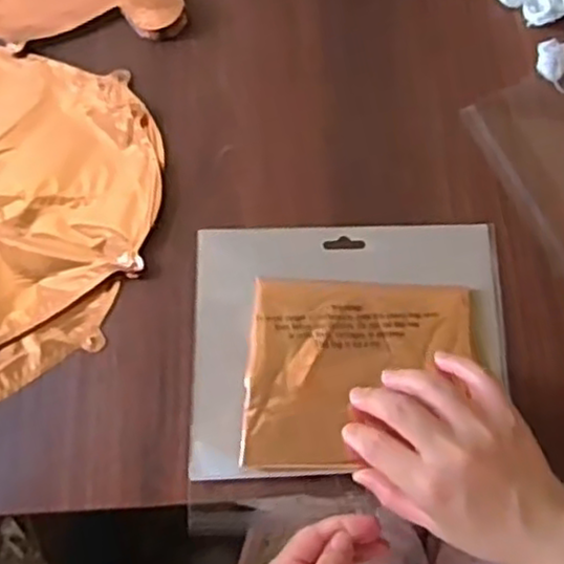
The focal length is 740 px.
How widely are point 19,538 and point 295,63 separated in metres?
0.653

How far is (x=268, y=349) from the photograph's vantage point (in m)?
0.463

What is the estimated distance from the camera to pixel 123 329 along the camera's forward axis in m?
0.485

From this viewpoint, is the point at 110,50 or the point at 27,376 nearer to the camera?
the point at 27,376

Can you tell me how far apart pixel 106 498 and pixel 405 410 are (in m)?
0.189

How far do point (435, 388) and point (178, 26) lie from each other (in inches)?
12.97

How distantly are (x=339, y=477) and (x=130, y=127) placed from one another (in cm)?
28.0

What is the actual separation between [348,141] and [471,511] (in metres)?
0.267

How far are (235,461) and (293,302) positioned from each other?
4.18 inches

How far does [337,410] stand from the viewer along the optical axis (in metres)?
0.437

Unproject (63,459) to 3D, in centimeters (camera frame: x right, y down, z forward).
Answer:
(-13.2, 10.9, 45.5)

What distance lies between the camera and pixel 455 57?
21.14 inches

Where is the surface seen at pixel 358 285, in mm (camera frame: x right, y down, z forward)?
(50, 3, 475)

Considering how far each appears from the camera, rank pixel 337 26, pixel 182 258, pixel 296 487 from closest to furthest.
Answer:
1. pixel 296 487
2. pixel 182 258
3. pixel 337 26

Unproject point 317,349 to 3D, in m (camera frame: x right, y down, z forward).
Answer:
(0.023, 0.043, 0.459)

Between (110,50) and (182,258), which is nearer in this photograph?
(182,258)

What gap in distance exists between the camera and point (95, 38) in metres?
0.562

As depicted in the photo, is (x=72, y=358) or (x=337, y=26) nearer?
(x=72, y=358)

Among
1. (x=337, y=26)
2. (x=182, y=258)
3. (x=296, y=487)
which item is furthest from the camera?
(x=337, y=26)

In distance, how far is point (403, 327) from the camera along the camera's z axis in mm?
459

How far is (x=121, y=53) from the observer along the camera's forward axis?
21.82 inches

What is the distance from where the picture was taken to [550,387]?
0.448 metres

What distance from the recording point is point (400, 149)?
1.685 feet
